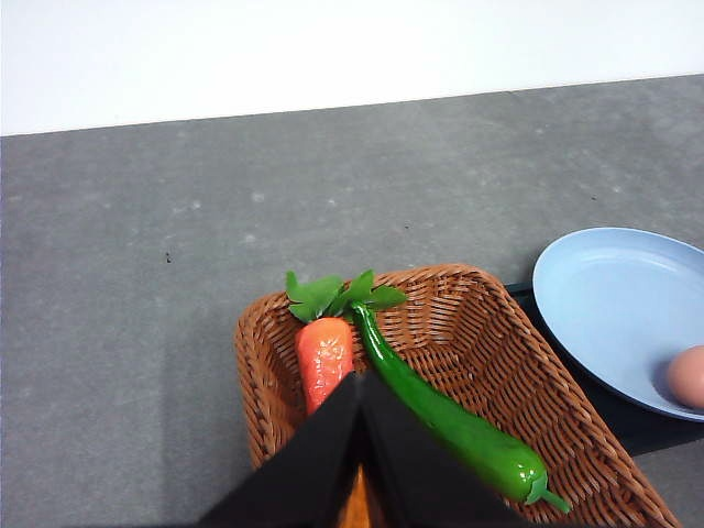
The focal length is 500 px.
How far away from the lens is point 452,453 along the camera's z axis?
0.312m

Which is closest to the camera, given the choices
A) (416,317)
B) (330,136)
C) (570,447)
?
(570,447)

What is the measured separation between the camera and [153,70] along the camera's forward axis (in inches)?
25.28

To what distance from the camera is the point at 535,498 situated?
28.2cm

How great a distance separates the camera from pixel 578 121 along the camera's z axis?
743 mm

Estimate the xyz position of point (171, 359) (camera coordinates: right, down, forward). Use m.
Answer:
(-0.152, 0.075, 0.392)

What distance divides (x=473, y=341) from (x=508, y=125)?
17.58 inches

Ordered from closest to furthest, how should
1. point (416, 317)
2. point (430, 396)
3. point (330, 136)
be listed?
point (430, 396)
point (416, 317)
point (330, 136)

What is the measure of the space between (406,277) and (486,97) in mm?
532

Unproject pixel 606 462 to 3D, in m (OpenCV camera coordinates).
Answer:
(0.134, 0.112, 0.281)

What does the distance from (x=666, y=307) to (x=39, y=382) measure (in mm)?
521

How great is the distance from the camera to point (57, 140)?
64.1cm

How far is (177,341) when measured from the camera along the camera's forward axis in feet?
1.331

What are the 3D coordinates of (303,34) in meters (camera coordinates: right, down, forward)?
(-0.084, -0.304, 0.666)

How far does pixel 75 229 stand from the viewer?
19.92 inches

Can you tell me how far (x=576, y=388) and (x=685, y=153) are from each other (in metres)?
0.534

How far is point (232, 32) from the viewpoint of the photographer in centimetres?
64.0

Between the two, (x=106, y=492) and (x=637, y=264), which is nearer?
(x=106, y=492)

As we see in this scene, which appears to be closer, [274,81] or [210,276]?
[210,276]

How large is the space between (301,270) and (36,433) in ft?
0.780

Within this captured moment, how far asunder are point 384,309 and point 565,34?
2.089 ft

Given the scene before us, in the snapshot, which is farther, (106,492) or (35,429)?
(35,429)

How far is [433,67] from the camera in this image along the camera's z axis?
751 mm
